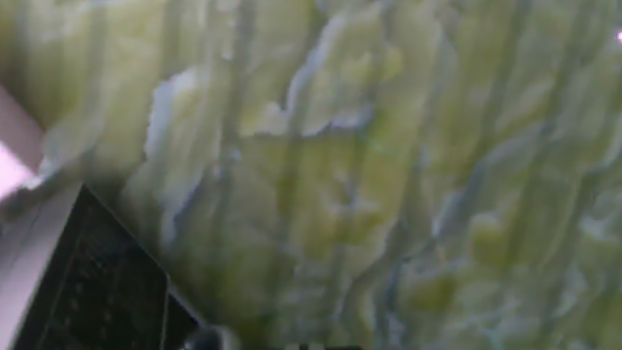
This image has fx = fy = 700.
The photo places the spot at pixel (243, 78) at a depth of 411 millimeters.
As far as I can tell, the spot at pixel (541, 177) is 461 millimeters from the camera.
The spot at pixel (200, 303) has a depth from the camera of 465 millimeters.
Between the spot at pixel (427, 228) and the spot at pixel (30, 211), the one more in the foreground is the spot at pixel (30, 211).
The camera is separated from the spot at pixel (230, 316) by 471 millimeters.
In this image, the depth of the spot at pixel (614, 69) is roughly 439 millimeters.
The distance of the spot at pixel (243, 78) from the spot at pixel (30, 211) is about 140 millimeters.
